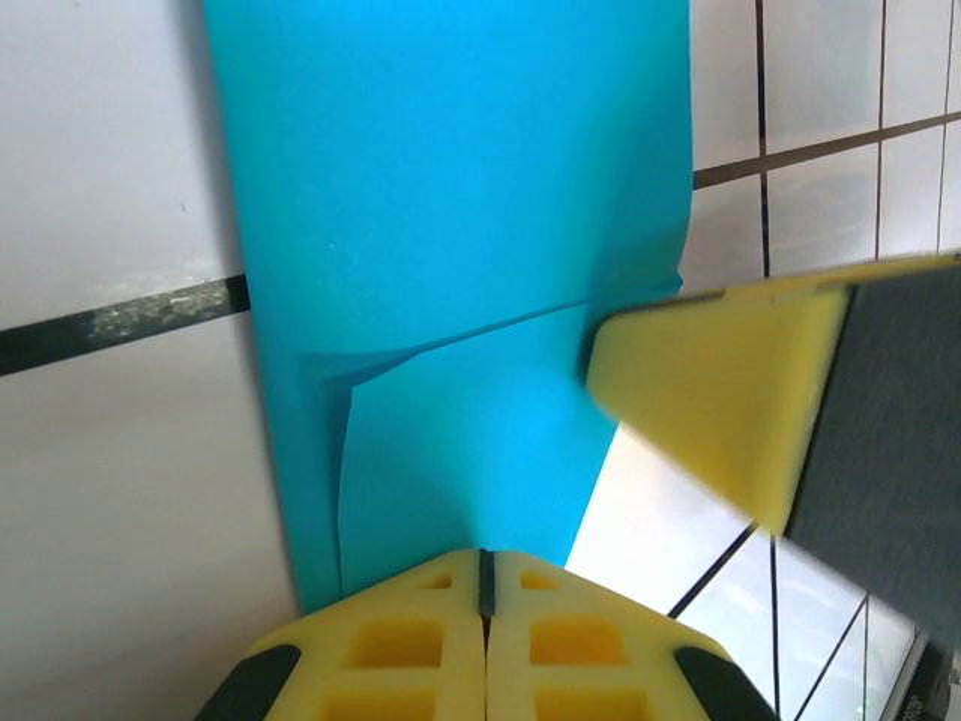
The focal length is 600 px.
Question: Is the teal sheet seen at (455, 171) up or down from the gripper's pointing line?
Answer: Up.

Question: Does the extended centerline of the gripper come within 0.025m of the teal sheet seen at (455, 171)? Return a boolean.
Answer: false

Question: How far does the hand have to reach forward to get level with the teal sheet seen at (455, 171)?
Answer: Approx. 19mm.

